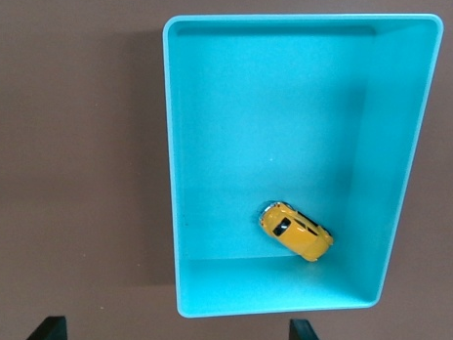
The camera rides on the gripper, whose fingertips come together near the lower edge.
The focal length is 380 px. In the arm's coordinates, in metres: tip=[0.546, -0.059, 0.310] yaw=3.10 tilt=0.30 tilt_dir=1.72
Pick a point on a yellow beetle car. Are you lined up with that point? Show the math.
Yellow beetle car: at (289, 227)
Going straight down, the gripper lands at: (178, 147)
Offset right in the picture ≈ 0.133 m
Offset up in the picture ≈ -0.109 m
Picture right, in the arm's axes = (cos(yaw), sin(yaw)) = (cos(3.10), sin(3.10)) = (-0.999, 0.042)
Picture up, in the arm's axes = (-sin(yaw), cos(yaw)) = (-0.042, -0.999)
Move = offset right × picture right + offset up × picture up = 0.133 × (-0.999, 0.042) + (-0.109) × (-0.042, -0.999) = (-0.128, 0.114) m
Target = tip + move = (0.546, -0.059) + (-0.128, 0.114) = (0.418, 0.055) m
Distance to move = √((-0.128)² + 0.114²) = 0.171 m
Lined up (within 0.02 m)? 0.171 ≥ 0.02, so no
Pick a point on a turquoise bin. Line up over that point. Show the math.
Turquoise bin: at (296, 109)
Going straight down, the gripper lands at: (178, 147)
Offset right in the picture ≈ 0.139 m
Offset up in the picture ≈ 0.030 m
Picture right, in the arm's axes = (cos(yaw), sin(yaw)) = (cos(3.10), sin(3.10)) = (-0.999, 0.042)
Picture up, in the arm's axes = (-sin(yaw), cos(yaw)) = (-0.042, -0.999)
Move = offset right × picture right + offset up × picture up = 0.139 × (-0.999, 0.042) + 0.030 × (-0.042, -0.999) = (-0.140, -0.024) m
Target = tip + move = (0.546, -0.059) + (-0.140, -0.024) = (0.406, -0.083) m
Distance to move = √((-0.140)² + (-0.024)²) = 0.142 m
Lined up to begin with (within 0.02 m)? 0.142 ≥ 0.02, so no
